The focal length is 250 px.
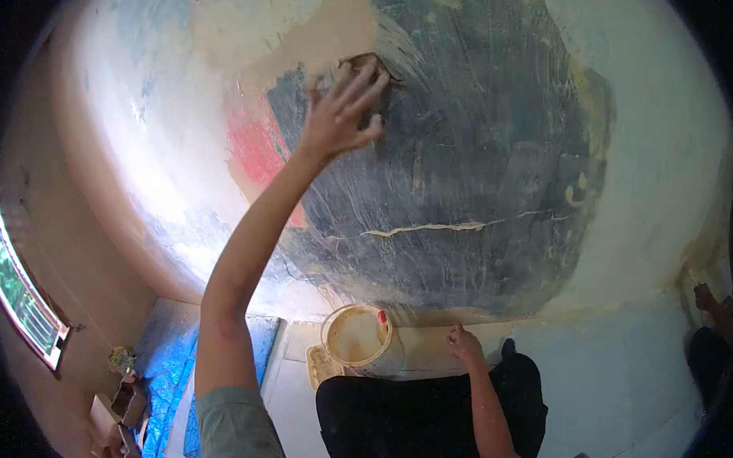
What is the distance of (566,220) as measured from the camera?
0.388 meters

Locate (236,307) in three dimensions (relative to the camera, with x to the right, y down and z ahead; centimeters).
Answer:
(-14.2, 8.4, 23.3)

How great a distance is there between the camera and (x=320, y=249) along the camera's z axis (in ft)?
1.966

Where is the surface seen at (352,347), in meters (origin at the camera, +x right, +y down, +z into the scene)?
(-0.045, 0.377, 0.723)

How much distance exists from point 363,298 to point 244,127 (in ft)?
1.776

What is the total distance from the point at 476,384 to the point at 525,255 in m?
0.301

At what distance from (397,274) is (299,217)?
0.893 ft

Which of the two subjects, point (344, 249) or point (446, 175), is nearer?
point (446, 175)

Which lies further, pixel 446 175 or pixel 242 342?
pixel 446 175

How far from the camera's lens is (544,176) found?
1.148ft

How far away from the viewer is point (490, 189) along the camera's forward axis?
0.398 metres

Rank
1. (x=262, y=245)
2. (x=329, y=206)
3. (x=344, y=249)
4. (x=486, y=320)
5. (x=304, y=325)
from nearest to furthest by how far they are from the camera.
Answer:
(x=262, y=245) < (x=329, y=206) < (x=344, y=249) < (x=486, y=320) < (x=304, y=325)

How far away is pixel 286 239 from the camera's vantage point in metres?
0.597

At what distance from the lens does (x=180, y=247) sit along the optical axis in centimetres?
79.1

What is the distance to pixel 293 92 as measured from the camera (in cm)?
35.2

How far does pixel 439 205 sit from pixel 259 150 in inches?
14.40

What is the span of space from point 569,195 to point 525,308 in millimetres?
389

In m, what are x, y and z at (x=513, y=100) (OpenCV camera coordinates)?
(0.219, -0.196, 0.287)

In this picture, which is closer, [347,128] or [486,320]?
[347,128]

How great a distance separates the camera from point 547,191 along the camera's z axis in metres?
0.364

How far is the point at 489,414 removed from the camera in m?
0.328

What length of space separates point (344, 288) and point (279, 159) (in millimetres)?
401

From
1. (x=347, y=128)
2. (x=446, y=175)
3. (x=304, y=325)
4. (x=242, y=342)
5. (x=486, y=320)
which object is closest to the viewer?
(x=242, y=342)
